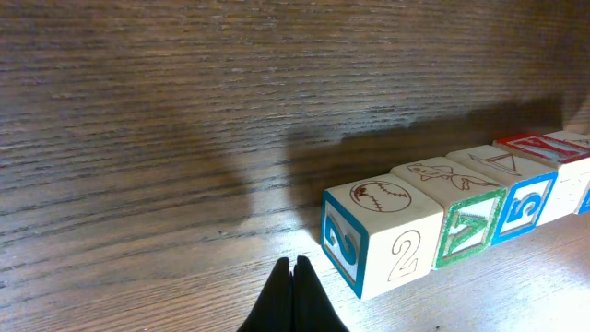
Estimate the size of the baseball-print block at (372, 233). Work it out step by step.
Physical size: about 4.5 cm
Edge pixels: (325, 253), (439, 205)
Size in the image = sqrt((439 - 325)^2 + (253 - 205)^2) = 124 px
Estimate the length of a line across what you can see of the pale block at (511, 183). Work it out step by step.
Physical size: about 3.7 cm
Edge pixels: (492, 146), (534, 227)
Size in the image = sqrt((534 - 492)^2 + (227 - 146)^2) = 91 px
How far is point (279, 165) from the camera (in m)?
0.101
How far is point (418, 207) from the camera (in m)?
0.096
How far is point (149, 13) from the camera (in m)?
0.070
